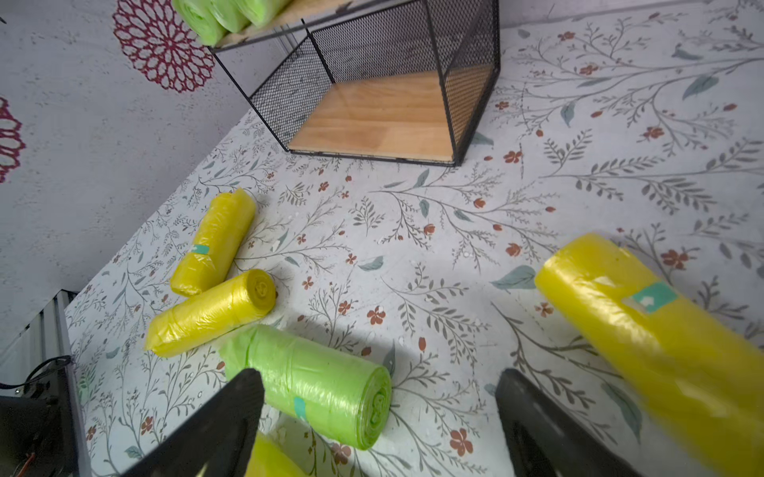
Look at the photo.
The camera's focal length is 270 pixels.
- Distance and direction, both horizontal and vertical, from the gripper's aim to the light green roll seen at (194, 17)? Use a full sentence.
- The lateral and vertical move bringing the gripper in line with the light green roll seen at (194, 17) is 21 centimetres to the left and 16 centimetres up.
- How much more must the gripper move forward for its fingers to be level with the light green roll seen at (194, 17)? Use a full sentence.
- For the fingertips to be even with the light green roll seen at (194, 17), the arm must advance 30 centimetres.
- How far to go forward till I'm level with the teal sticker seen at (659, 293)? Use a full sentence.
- Looking down the gripper's axis, the fingertips are behind the teal sticker seen at (659, 293) by 5 centimetres.
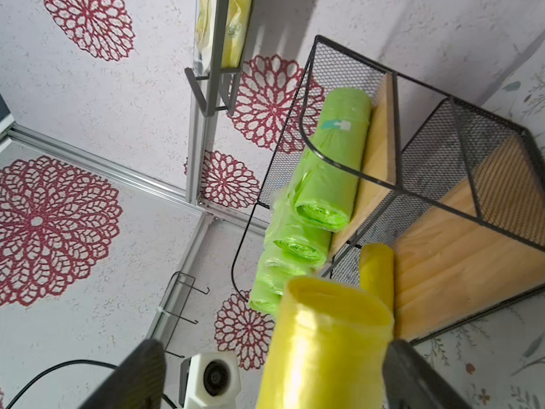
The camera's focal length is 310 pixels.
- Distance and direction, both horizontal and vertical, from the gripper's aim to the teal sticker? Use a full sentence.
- The lateral and vertical move bringing the gripper in line with the teal sticker is 6 centimetres to the right and 0 centimetres up.
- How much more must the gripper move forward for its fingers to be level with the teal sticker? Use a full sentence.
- For the fingertips to be even with the teal sticker, the arm must advance 23 centimetres.
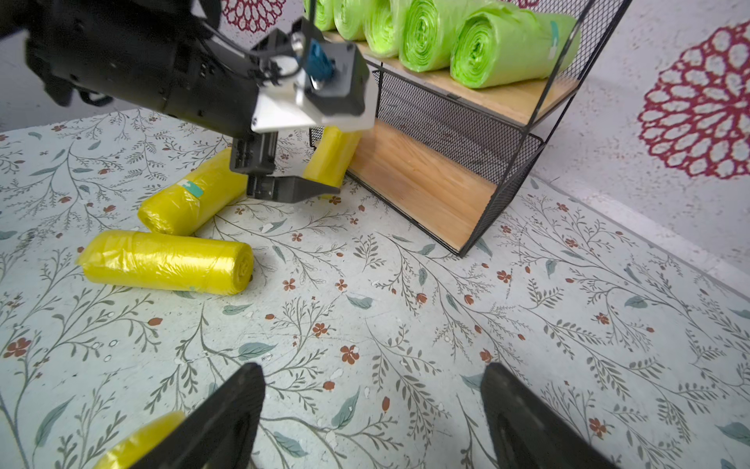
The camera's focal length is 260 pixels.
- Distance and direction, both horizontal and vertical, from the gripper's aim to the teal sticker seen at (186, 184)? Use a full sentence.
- The lateral and vertical move bringing the gripper in line with the teal sticker seen at (186, 184) is 21 centimetres to the left and 0 centimetres up.
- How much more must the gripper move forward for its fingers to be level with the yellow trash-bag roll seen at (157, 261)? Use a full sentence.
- For the fingertips to be even with the yellow trash-bag roll seen at (157, 261), the arm must advance 13 centimetres.
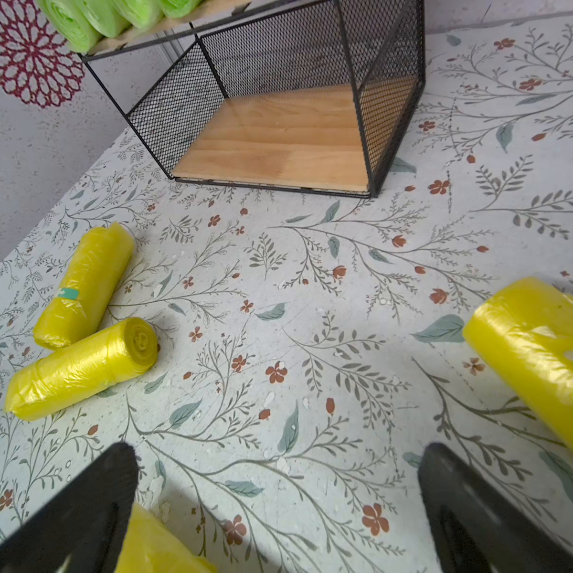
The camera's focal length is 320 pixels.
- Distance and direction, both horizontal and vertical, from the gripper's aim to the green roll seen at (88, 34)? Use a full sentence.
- The lateral and vertical move bringing the gripper in line with the green roll seen at (88, 34) is 18 centimetres to the left and 15 centimetres up.
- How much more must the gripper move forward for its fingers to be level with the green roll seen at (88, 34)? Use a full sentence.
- For the fingertips to be even with the green roll seen at (88, 34), the arm must advance 30 centimetres.
